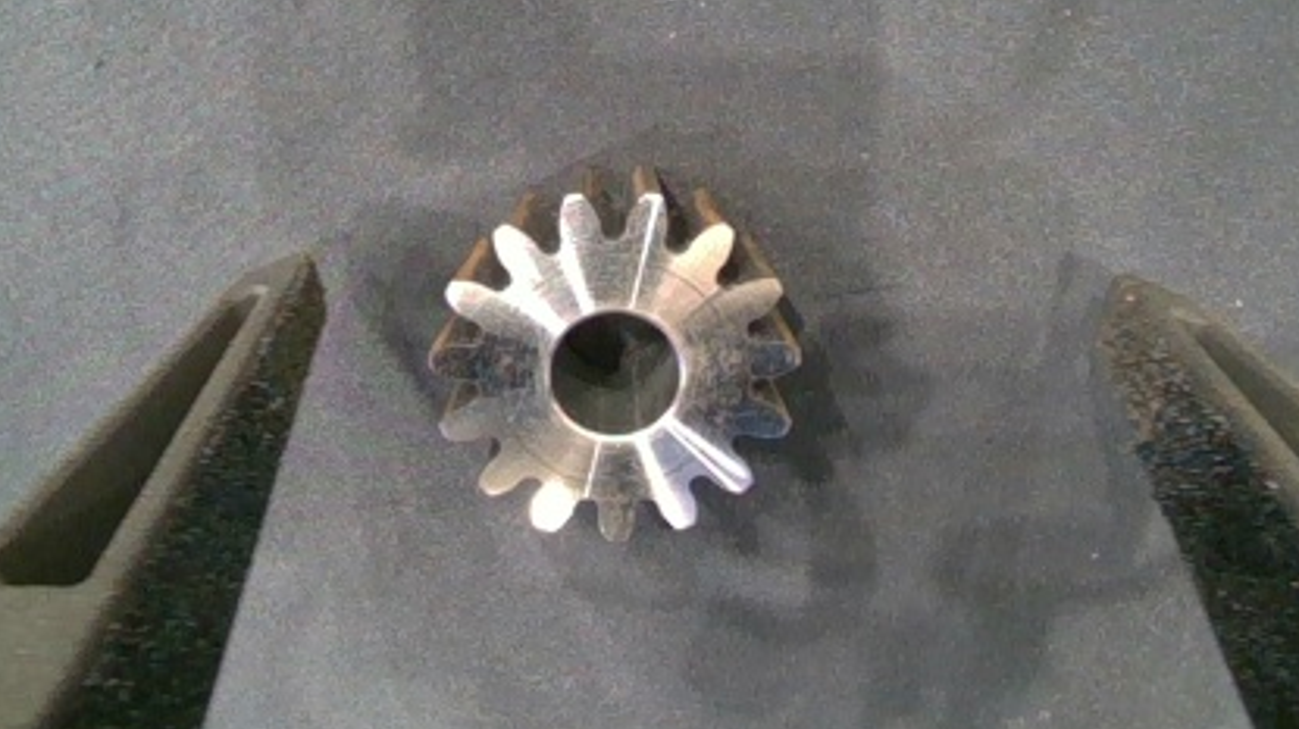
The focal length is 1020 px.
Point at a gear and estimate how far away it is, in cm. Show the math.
Pixel: (615, 348)
Endpoints: (494, 440), (760, 257)
Apparent size = √((760 − 494)² + (440 − 257)²) = 323 px
True size ≈ 3.8 cm
Depth = focal length × true size / apparent size = 1020 × 3.8 / 323 = 12.0 cm
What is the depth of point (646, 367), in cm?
12.6
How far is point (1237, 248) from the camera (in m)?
0.140
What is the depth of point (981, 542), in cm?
15.4
